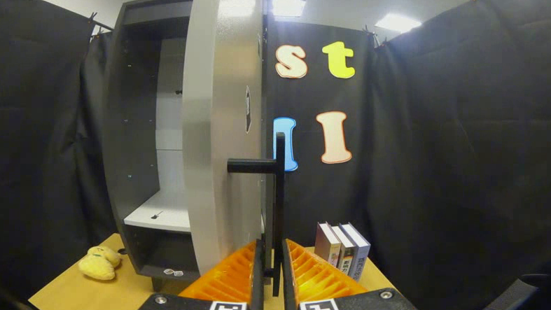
**Question:** Tell me how far it is between the grey cabinet at (148, 136) and the white shelf at (159, 213). Measure in centimeters. A rough figure will do. Leave out the unit.
**Answer:** 29

**Question:** which is nearer, the grey cabinet at (148, 136) or the white shelf at (159, 213)
**Answer:** white shelf

**Question:** Out of the surface at (109, 141) and the surface at (351, 170), which one is the farther away?
**Answer:** surface at (351, 170)

**Question:** How far back from the lens is the surface at (120, 78)? Measure in centimeters. A rough figure will do. Leave out the unit.
**Answer:** 44

**Question:** I'd like to know which is nearer the camera: the surface at (78, 152) or the surface at (180, 260).
**Answer:** surface at (180, 260)

**Question:** Going by depth from the camera, is the surface at (161, 193) the nearer one relative to the surface at (114, 101)?
**Answer:** No.

**Question:** Straight-line distance, the surface at (351, 170) to the surface at (78, 152)? Measure in centimeters. A rough figure will do. Leave out the unit.
**Answer:** 137

